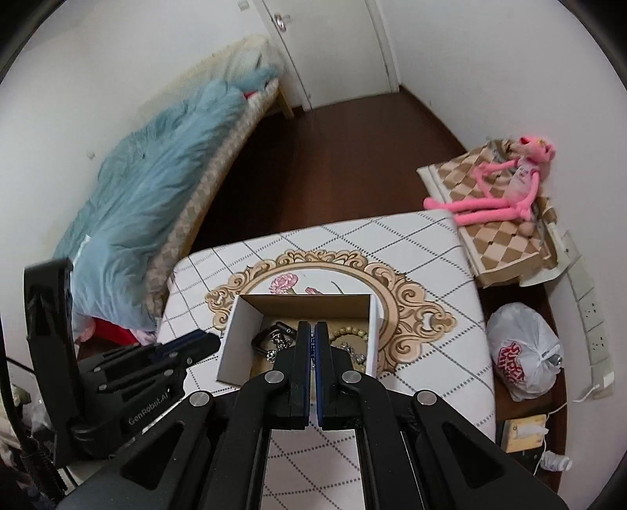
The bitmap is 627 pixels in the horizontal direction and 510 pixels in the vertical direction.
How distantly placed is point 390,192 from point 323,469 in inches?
42.52

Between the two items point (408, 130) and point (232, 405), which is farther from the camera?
point (408, 130)

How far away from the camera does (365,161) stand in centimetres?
123.1

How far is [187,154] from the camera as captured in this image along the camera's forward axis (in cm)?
70.6

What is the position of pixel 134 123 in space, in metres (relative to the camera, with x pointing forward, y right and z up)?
(1.733, -1.916, 1.554)

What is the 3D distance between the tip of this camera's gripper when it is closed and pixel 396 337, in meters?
0.197

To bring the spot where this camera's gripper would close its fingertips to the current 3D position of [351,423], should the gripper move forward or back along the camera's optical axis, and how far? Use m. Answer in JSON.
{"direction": "back", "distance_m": 0.063}

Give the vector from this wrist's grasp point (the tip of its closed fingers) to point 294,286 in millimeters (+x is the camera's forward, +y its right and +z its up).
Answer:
(251, -28, 6)

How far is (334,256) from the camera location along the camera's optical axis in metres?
0.387

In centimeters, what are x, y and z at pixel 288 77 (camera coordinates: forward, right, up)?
(167.9, -20.9, 170.5)

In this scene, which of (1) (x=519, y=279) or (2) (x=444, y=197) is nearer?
(1) (x=519, y=279)

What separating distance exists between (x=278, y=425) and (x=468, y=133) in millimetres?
1296

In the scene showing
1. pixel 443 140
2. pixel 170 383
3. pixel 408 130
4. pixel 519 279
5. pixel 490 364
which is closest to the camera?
pixel 170 383

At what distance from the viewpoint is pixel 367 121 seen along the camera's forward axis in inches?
59.15

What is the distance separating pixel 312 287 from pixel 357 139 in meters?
1.359

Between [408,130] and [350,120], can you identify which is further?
[350,120]

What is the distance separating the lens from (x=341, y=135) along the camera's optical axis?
4.858ft

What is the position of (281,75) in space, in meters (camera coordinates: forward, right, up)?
(1.566, -0.250, 1.622)

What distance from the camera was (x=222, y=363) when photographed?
269 mm

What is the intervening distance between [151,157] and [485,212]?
1622 mm

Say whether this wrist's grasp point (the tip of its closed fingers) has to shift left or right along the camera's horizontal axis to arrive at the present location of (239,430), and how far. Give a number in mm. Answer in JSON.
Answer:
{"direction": "left", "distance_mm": 21}

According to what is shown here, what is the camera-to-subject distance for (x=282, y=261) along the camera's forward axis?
1.370ft

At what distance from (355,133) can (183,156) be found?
1181mm

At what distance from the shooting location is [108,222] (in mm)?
493

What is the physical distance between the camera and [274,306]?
1.066 feet

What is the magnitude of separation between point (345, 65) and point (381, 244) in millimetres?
2109

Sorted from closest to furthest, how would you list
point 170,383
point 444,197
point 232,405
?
point 232,405 < point 170,383 < point 444,197
